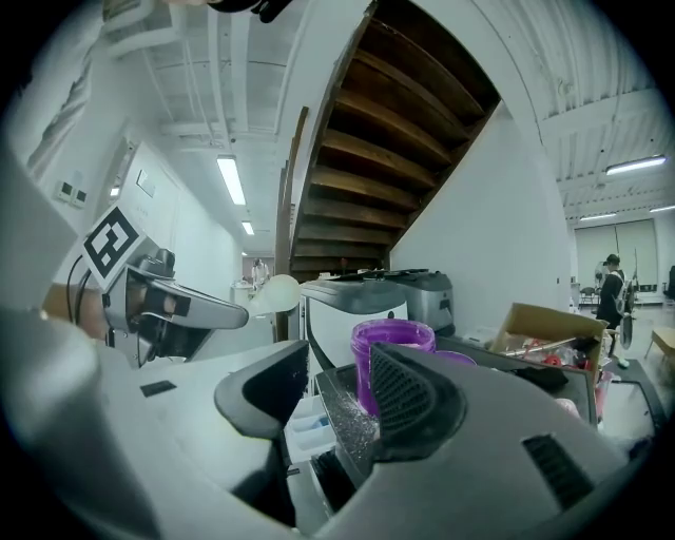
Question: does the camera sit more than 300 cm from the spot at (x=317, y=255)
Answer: Nope.

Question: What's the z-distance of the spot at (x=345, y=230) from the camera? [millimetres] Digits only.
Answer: 1657

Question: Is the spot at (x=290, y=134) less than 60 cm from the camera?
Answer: Nope.

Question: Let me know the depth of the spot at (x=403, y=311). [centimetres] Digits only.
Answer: 78

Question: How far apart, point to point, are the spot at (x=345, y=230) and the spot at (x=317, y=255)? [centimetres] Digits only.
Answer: 41

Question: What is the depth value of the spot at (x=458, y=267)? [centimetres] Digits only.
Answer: 120

